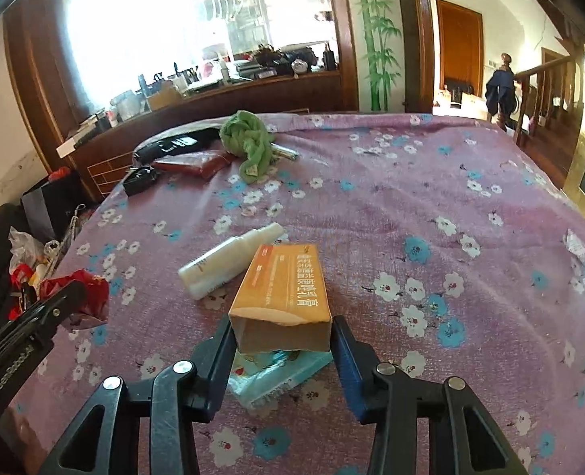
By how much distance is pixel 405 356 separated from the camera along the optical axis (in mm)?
141

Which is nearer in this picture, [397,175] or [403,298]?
[403,298]

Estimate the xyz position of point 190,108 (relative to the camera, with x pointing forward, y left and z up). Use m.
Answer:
(0.627, 0.300, 0.396)

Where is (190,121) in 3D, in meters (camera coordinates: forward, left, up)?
(0.656, 0.309, 0.365)

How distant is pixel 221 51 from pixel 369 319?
888mm

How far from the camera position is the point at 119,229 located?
0.976ft

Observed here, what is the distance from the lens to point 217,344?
8.7 cm

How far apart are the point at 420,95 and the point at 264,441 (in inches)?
34.51

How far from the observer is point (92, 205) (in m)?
0.875

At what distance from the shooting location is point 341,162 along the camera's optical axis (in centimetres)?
33.2

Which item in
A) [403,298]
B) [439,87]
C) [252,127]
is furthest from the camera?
[439,87]

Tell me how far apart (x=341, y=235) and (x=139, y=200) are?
0.325 m

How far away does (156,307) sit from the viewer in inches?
7.64

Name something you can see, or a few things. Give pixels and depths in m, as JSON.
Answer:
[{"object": "orange carton", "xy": [287, 284], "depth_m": 0.129}, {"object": "red wrapper", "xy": [99, 294], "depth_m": 0.136}, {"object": "light green packet", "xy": [283, 371], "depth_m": 0.127}, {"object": "white bottle", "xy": [226, 260], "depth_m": 0.193}]

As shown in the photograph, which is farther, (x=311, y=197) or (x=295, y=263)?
(x=311, y=197)

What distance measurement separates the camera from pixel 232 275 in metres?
0.196

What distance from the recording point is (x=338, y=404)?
125 mm

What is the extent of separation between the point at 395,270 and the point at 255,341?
0.140 meters
